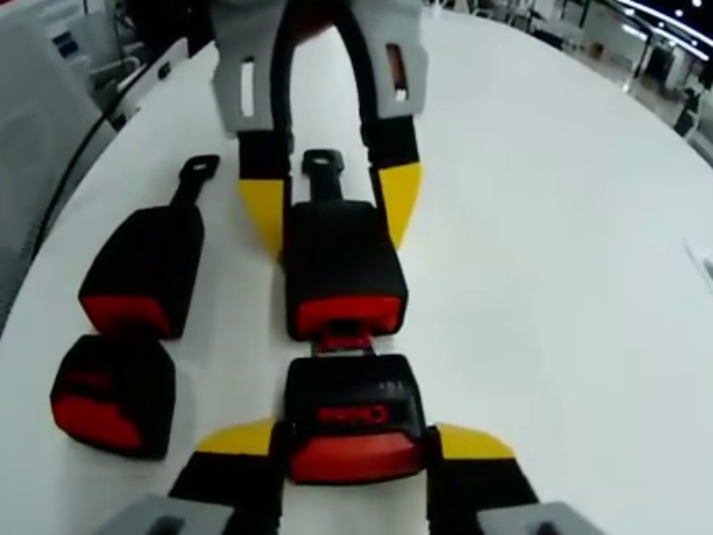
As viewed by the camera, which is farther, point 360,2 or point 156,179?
point 156,179

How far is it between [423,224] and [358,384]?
0.127 m

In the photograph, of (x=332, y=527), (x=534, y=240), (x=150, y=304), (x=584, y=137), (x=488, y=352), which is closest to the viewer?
(x=332, y=527)

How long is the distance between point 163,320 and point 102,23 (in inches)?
76.03

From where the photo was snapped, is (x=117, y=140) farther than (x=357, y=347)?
Yes

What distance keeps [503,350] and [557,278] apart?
0.243 feet

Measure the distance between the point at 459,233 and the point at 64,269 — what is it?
25.3 cm

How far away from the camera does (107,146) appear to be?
25.8 cm

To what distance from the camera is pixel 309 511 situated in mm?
106

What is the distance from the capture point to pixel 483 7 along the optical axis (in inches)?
152.98

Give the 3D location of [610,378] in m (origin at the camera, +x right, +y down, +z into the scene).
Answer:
(0.145, 0.061, 0.151)

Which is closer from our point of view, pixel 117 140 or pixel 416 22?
pixel 416 22

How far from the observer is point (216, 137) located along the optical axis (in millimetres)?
268

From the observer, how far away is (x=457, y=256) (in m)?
0.198

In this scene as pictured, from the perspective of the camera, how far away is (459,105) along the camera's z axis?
0.358m

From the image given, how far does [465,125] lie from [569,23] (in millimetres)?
5878

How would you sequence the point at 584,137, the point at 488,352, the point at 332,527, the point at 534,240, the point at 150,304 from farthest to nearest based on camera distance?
1. the point at 584,137
2. the point at 534,240
3. the point at 488,352
4. the point at 150,304
5. the point at 332,527

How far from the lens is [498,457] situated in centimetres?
8.0

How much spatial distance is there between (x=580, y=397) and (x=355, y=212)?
153mm

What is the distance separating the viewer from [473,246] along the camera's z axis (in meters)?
0.205

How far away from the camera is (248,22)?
11.6cm

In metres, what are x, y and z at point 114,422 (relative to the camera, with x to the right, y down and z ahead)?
(-0.086, 0.055, 0.093)

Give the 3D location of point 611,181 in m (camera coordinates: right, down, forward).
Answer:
(0.286, -0.097, 0.303)
